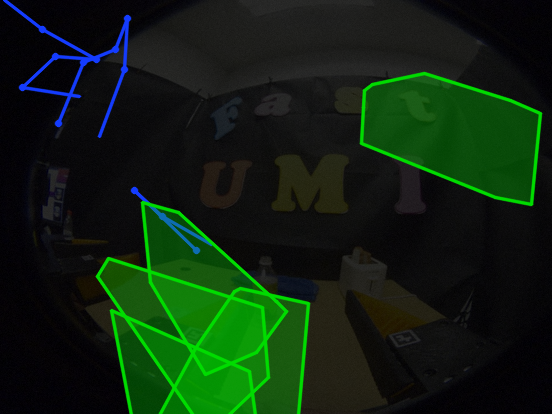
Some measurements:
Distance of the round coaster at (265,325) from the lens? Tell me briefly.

About 384 millimetres from the camera.

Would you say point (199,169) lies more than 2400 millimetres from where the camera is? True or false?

false

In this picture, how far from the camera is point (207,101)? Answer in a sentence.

It's roughly 1323 millimetres from the lens.

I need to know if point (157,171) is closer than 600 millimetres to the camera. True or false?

false

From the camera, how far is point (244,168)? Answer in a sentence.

It's roughly 990 millimetres from the lens.

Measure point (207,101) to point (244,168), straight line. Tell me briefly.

About 1007 millimetres.

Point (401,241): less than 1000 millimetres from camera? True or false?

true

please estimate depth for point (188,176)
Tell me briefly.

Maybe 1131 millimetres.

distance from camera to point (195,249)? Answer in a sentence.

Its depth is about 1022 millimetres.

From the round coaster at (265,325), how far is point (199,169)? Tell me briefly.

roughly 1063 millimetres

